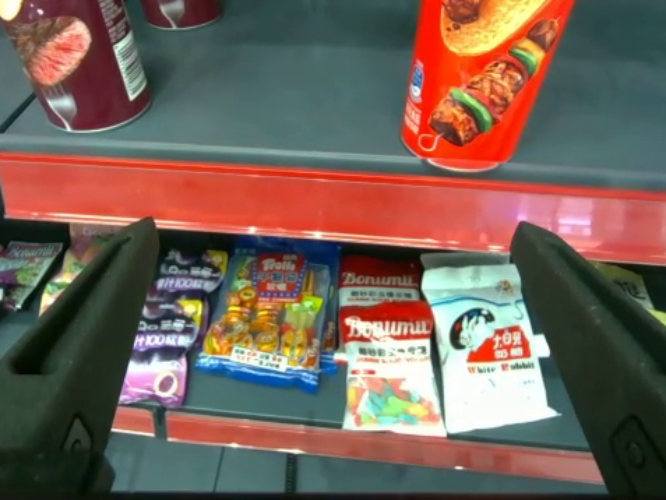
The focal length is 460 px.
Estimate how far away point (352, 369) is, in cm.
58.3
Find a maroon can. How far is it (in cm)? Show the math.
Location: (70, 32)
Edge pixels: (25, 70), (133, 38)
Size in pixels = √((133 − 25)² + (70 − 38)²) = 113 px
True size ≈ 6.2 cm
Depth = focal length × true size / size in pixels = 460 × 6.2 / 113 = 25.2 cm
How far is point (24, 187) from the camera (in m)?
0.28
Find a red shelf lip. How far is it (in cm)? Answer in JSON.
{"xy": [430, 451], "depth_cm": 56.8}
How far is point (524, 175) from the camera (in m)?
0.25
